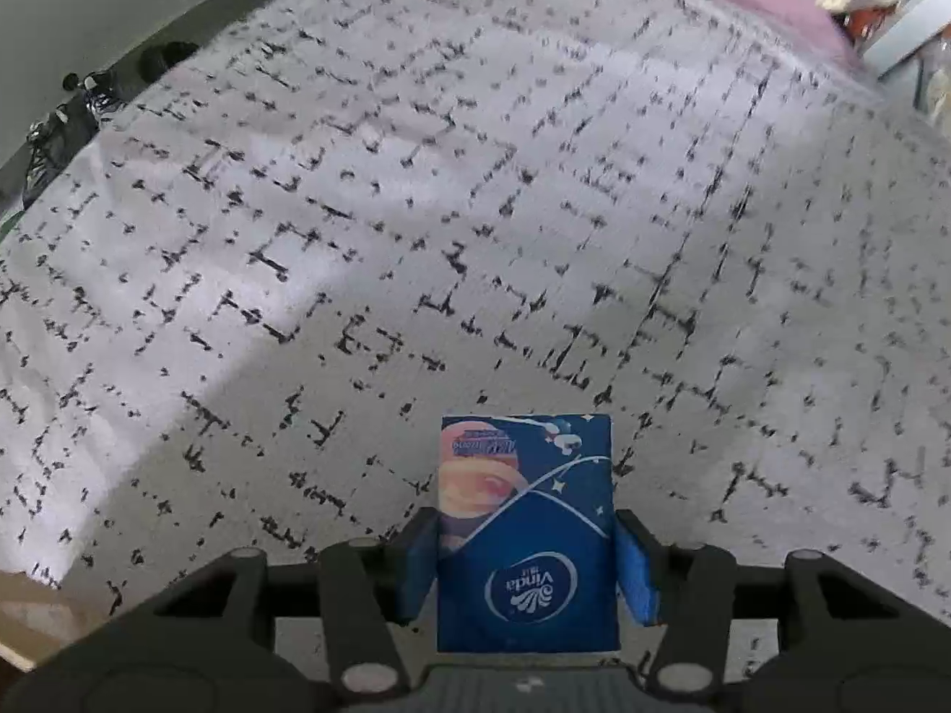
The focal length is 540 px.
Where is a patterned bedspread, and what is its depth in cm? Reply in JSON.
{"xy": [487, 169], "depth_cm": 24.4}
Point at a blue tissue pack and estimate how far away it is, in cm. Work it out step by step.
Location: (527, 573)
Endpoints: (525, 416), (528, 652)
Size in pixels = √((528 - 525)² + (652 - 416)²) = 236 px
True size ≈ 6.1 cm
Distance from the camera = focal length × true size / size in pixels = 540 × 6.1 / 236 = 14.0 cm
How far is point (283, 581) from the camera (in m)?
0.086
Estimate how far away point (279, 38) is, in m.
0.265
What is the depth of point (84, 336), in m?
0.182
